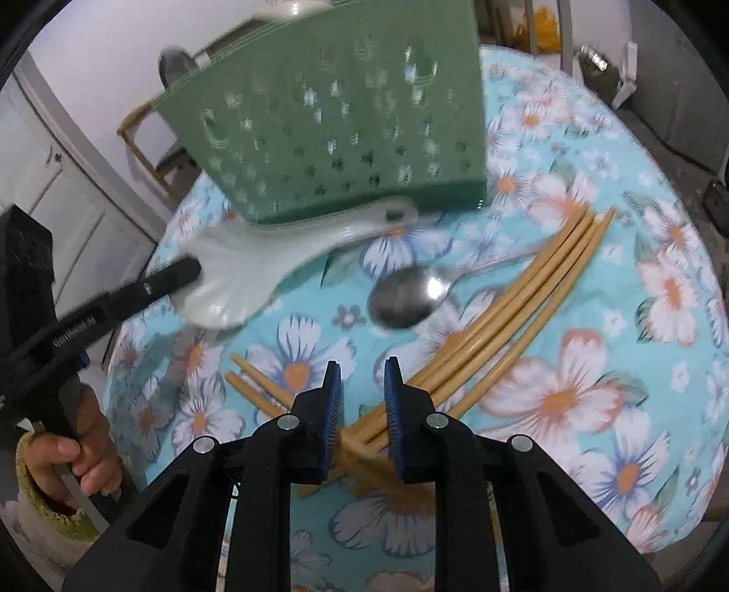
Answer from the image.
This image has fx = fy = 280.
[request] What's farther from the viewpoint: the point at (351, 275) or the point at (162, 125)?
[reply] Looks like the point at (162, 125).
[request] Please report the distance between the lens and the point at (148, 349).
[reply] Maybe 0.214 m.
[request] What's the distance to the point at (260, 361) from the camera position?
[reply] Its depth is about 0.170 m.
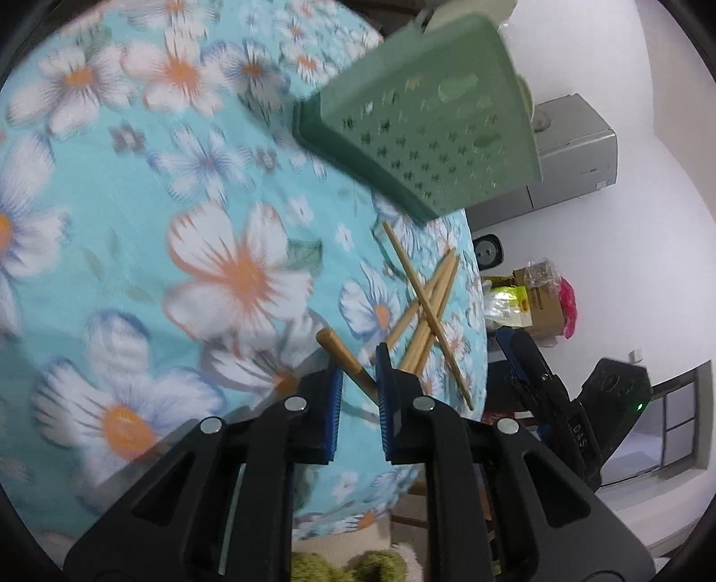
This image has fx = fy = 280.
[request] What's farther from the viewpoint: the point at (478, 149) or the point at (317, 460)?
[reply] Looks like the point at (478, 149).
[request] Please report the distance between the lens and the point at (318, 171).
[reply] Maybe 0.162 m.
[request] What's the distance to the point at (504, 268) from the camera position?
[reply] Its depth is about 2.111 m.
